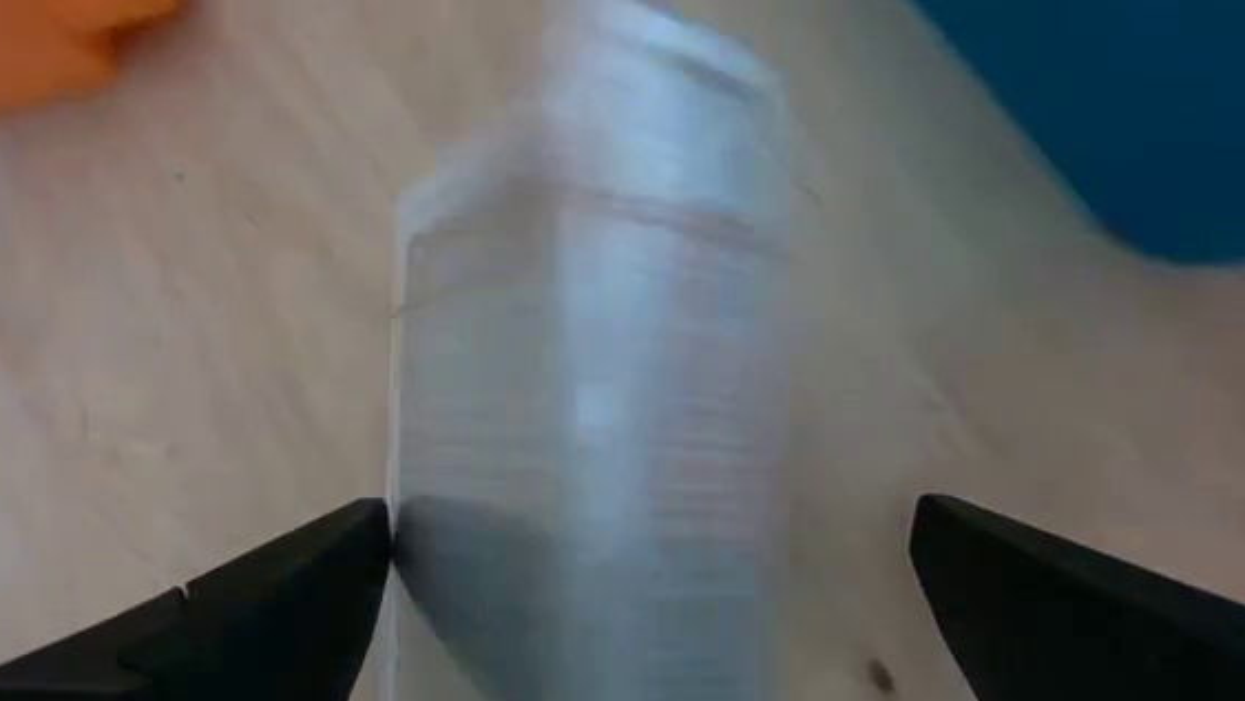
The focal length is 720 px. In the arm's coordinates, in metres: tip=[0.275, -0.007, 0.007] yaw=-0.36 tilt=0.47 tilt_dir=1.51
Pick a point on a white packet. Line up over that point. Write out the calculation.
White packet: at (423, 531)
Spot straight below the gripper: (652, 518)
Error right in the image ≈ -0.033 m
Error up in the image ≈ -0.002 m
Image right, in the arm's axes = (cos(yaw), sin(yaw)) = (cos(-0.36), sin(-0.36)) = (0.936, -0.352)
Image up, in the arm's axes = (-sin(yaw), cos(yaw)) = (0.352, 0.936)
Move = error right × image right + error up × image up = -0.033 × (0.936, -0.352) + (-0.002) × (0.352, 0.936) = (-0.032, 0.010) m
Target = tip + move = (0.275, -0.007) + (-0.032, 0.010) = (0.243, 0.003) m
Length of the move = √((-0.032)² + 0.010²) = 0.034 m
Lined up before moving (within 0.02 m)? 0.034 ≥ 0.02, so no
